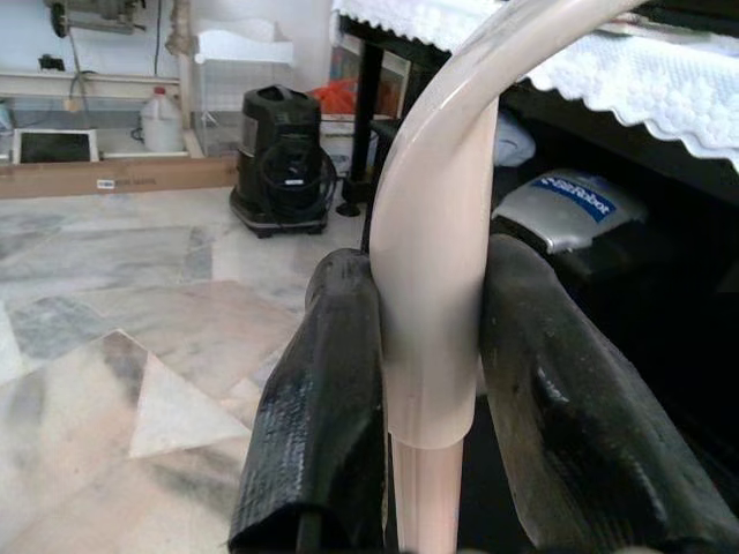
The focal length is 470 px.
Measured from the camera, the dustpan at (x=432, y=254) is 77 mm away.
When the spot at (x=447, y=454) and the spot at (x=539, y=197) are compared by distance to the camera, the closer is the spot at (x=447, y=454).
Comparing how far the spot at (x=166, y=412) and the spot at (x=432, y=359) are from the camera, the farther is the spot at (x=166, y=412).
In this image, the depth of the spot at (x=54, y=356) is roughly 1002 mm.
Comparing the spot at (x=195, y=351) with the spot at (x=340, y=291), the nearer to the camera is the spot at (x=340, y=291).
